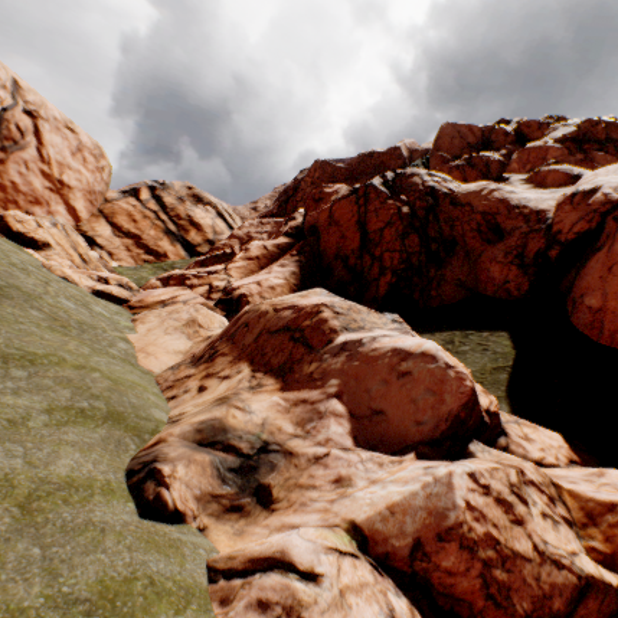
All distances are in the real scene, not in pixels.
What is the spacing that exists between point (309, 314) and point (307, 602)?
10.3 meters

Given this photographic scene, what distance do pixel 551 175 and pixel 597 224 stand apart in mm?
16541

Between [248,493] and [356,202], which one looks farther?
[356,202]

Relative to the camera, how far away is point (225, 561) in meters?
9.18

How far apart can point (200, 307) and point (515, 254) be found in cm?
2119

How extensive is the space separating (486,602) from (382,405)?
531cm

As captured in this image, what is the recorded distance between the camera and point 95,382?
14.3m

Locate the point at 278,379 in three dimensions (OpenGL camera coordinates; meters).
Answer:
(-1.01, -2.37, -15.47)

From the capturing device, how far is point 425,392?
1291 cm

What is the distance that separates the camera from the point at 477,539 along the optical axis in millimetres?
9412

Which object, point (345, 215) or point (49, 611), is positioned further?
point (345, 215)

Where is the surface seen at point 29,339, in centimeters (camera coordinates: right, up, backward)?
(-913, -99, -1504)

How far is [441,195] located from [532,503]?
29.0 meters

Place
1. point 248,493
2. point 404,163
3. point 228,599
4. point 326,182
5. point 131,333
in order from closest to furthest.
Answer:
1. point 228,599
2. point 248,493
3. point 131,333
4. point 326,182
5. point 404,163

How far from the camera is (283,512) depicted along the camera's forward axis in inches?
428

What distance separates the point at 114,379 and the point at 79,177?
43216mm

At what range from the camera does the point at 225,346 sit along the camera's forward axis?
18.5 meters

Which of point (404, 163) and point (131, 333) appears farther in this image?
point (404, 163)

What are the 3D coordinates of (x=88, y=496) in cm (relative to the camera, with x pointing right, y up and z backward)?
(-452, -385, -944)

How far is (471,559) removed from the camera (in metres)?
9.28

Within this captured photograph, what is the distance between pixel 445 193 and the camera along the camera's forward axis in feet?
120

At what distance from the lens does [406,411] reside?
12.9 metres

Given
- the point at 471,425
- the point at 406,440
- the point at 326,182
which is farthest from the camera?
the point at 326,182
